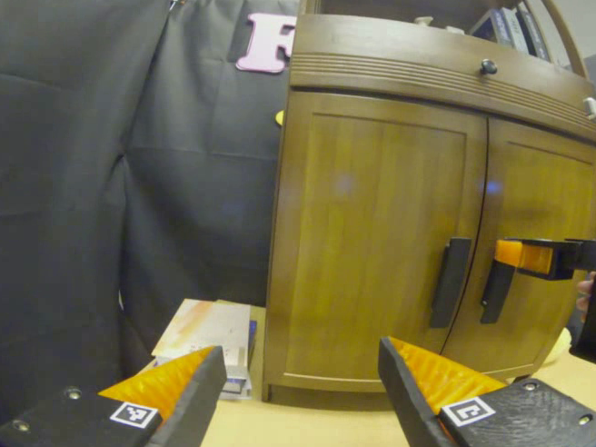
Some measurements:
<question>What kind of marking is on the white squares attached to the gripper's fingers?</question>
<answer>Black-and-white square tag patterns</answer>
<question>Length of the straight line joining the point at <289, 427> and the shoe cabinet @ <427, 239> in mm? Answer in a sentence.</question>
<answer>The 3D distance between the point at <289, 427> and the shoe cabinet @ <427, 239> comes to 480 mm.</answer>
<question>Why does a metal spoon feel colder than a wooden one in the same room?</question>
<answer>Metal conducts heat away from your hand faster than wood does.</answer>
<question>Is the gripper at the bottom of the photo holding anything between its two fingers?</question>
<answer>No, its fingers are open and nothing is held between them.</answer>
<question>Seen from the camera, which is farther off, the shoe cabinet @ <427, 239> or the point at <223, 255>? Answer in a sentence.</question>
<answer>Comparing the point at <223, 255> and the shoe cabinet @ <427, 239>, the more distant object is the point at <223, 255>.</answer>
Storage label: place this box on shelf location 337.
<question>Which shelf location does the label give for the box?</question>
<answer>The label says the box goes on shelf location 337.</answer>
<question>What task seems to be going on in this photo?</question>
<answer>Someone seems to be using grippers to open the doors of a wooden cabinet.</answer>
